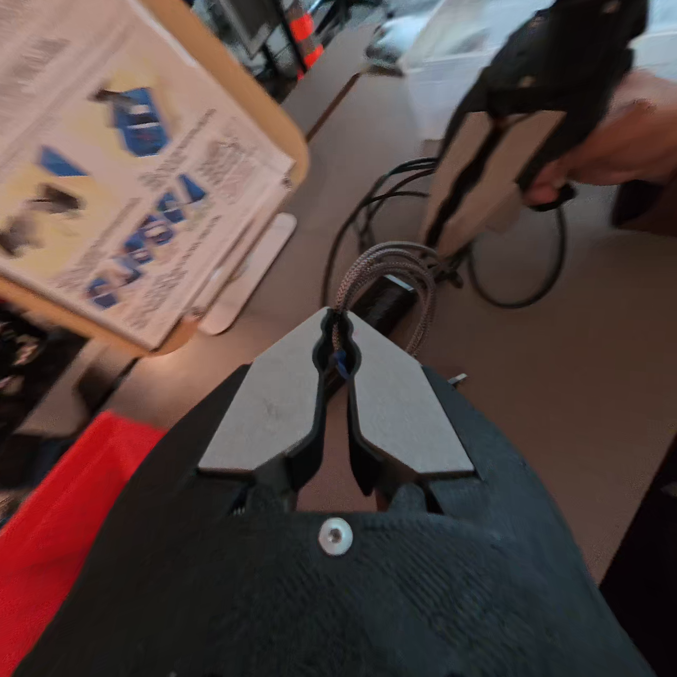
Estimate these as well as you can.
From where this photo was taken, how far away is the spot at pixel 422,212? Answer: about 367 mm
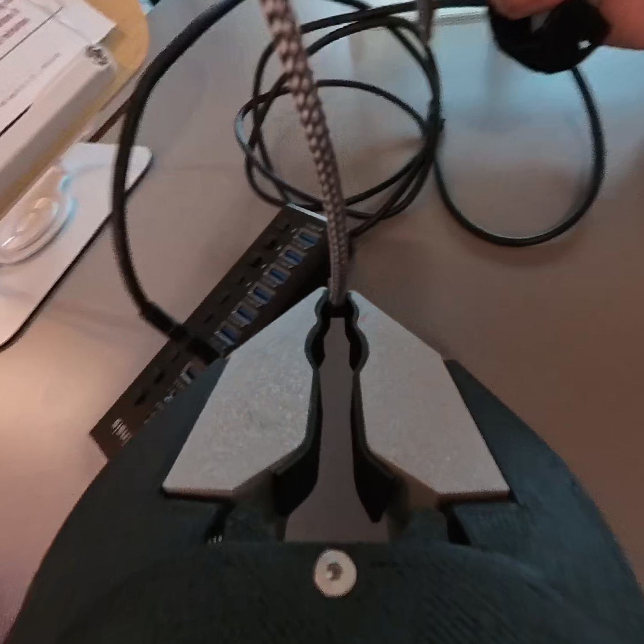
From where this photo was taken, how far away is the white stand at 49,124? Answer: about 228 mm
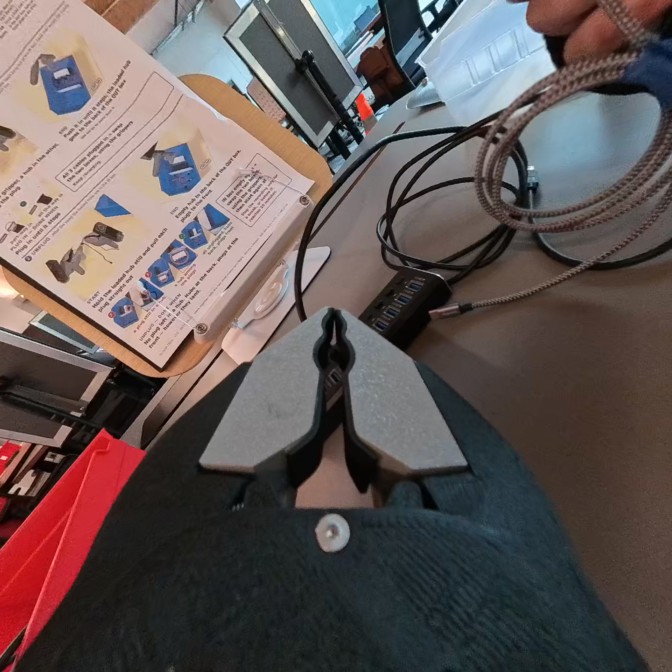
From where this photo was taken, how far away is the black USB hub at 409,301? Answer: about 215 mm
